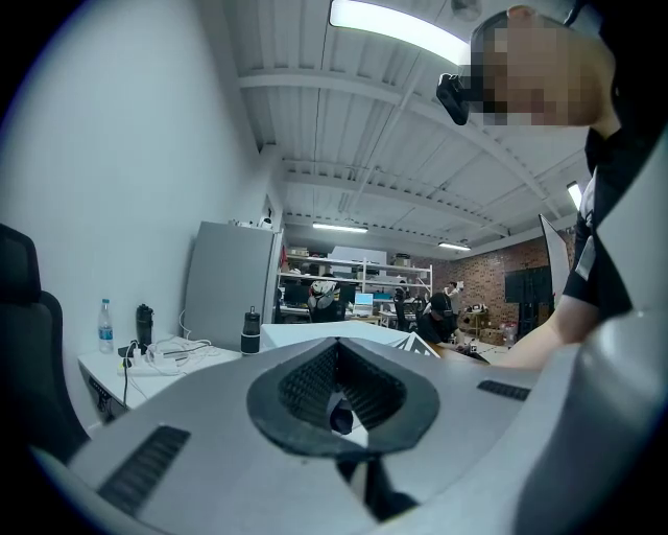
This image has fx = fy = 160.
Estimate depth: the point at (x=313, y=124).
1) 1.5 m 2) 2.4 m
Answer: 1)
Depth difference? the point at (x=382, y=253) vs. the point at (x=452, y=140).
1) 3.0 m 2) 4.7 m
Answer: 1)
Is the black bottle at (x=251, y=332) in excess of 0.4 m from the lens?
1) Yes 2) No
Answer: 1)
